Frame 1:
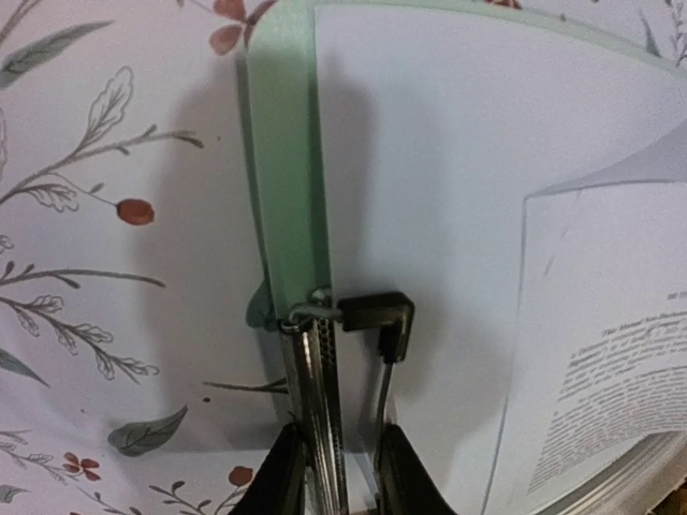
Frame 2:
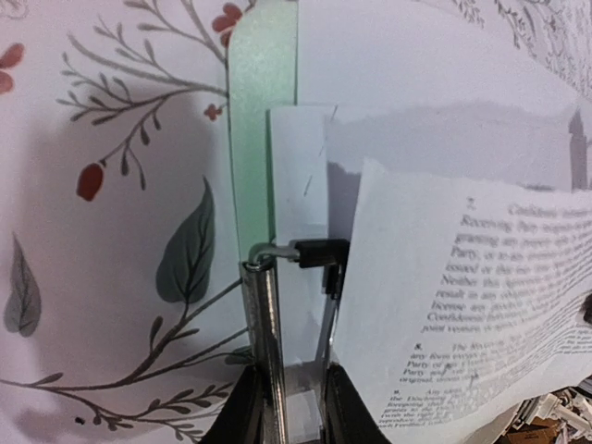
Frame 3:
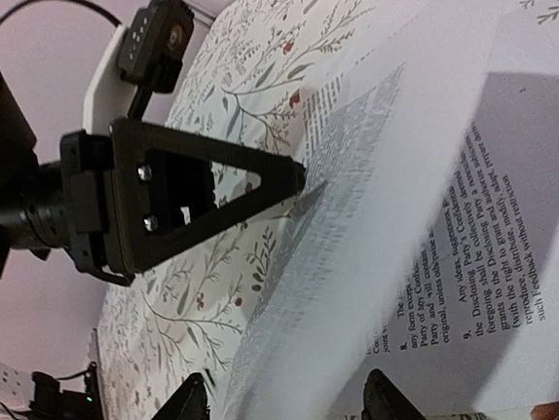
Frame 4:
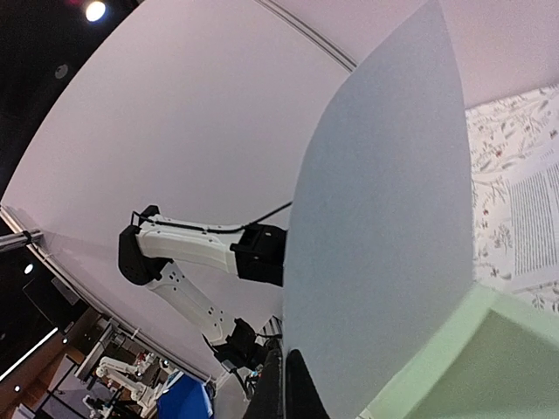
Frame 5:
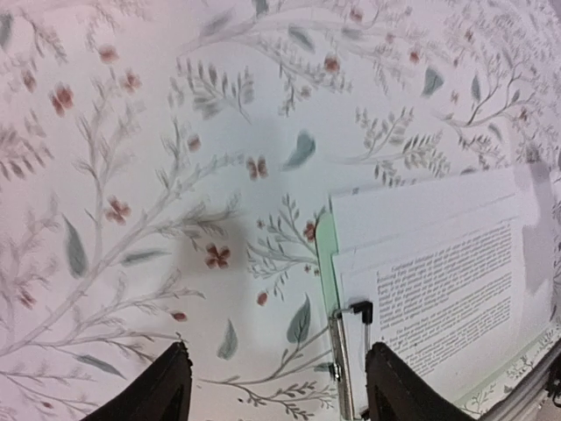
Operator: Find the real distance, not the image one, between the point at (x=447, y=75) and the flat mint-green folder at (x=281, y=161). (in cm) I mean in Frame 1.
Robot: 3.8
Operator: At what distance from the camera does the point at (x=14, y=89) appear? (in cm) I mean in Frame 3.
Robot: 46.1
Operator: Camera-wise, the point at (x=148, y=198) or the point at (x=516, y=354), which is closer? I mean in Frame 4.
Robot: point at (x=516, y=354)
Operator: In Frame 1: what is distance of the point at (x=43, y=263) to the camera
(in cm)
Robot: 6.2
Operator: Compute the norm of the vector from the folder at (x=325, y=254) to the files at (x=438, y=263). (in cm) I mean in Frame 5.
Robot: 9.4
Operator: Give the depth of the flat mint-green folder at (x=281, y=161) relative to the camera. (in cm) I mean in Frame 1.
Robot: 6.7
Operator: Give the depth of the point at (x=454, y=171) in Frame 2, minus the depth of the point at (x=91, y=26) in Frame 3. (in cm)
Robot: -41.5
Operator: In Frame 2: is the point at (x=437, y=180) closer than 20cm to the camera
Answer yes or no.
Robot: yes
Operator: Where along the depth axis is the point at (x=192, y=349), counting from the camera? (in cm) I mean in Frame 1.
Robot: 7.8
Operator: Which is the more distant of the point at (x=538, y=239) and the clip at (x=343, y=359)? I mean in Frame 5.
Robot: point at (x=538, y=239)
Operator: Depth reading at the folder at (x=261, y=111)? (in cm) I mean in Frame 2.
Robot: 7.3
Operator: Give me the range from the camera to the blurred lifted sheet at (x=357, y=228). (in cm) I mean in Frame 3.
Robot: 14.8
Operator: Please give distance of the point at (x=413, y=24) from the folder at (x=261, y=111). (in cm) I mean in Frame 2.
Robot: 6.1
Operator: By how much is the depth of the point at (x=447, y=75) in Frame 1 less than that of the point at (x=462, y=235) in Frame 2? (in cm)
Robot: 3.8
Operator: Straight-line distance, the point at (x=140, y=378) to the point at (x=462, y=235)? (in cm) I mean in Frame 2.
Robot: 11.7
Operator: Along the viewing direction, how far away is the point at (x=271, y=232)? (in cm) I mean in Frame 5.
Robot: 17.1
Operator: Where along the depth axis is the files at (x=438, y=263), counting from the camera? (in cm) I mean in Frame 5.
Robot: 19.9
